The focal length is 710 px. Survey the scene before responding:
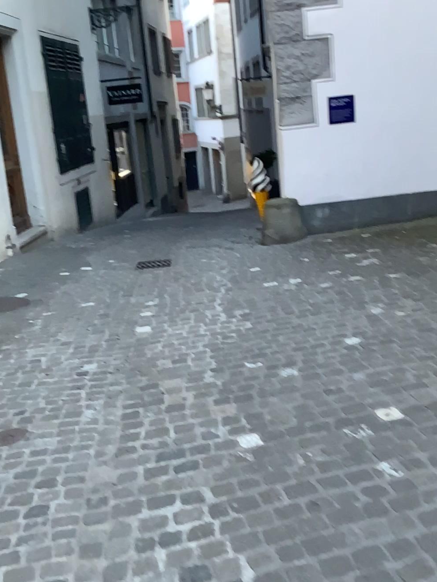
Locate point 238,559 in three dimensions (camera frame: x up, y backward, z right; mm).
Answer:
(-804, -2139, 60)

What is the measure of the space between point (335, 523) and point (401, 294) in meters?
2.69

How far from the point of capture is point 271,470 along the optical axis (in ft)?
8.65

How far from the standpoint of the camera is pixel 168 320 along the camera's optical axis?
4.85 metres

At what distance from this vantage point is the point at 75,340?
4.60 m

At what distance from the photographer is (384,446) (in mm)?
2672

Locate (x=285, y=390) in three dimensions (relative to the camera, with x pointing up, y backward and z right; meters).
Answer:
(-0.47, -3.37, 0.32)

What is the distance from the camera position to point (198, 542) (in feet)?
7.41

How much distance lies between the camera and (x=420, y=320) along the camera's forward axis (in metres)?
4.09

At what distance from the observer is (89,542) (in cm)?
234

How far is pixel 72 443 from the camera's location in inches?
122

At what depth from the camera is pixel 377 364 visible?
3.52 meters

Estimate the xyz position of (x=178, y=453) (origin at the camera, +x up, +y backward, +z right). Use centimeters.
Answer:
(-66, -289, -16)
